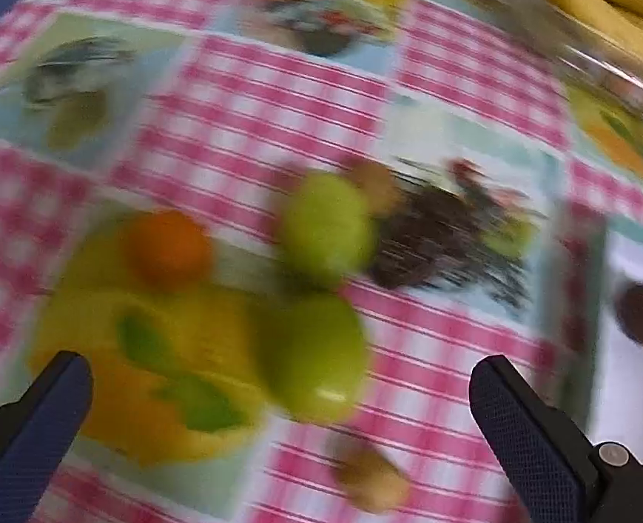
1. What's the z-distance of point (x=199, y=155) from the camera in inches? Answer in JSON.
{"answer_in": 8.3}
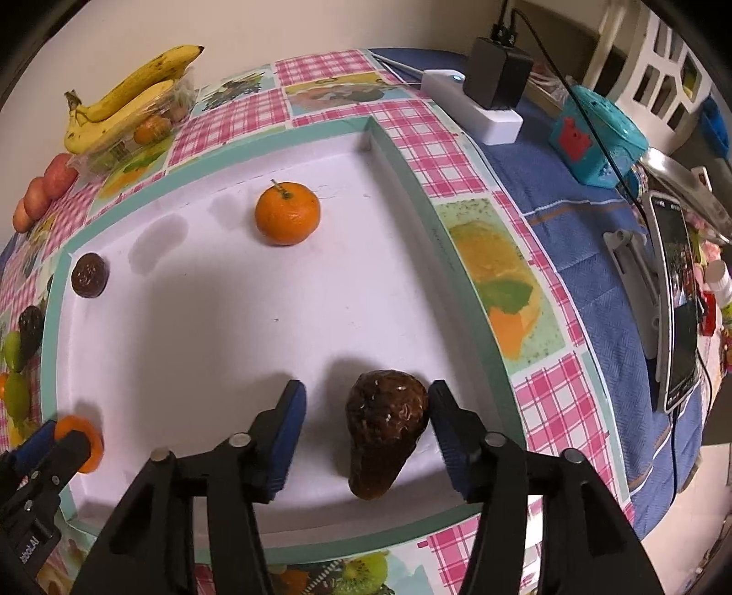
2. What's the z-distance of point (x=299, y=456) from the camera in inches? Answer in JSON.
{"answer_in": 4.4}
